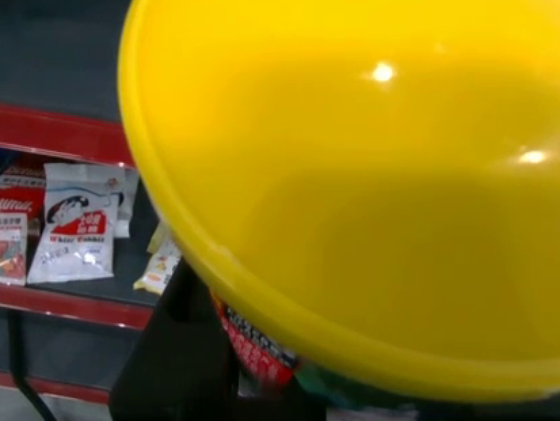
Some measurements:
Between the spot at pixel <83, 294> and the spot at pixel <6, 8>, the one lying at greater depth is the spot at pixel <83, 294>.
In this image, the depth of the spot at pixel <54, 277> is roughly 73.6 centimetres.
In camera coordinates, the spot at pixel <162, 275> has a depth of 73.5 centimetres.
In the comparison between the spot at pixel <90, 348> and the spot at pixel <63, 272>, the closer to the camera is the spot at pixel <63, 272>.
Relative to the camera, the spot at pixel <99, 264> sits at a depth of 74.7 centimetres.
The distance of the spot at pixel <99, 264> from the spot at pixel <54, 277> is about 7.4 centimetres.
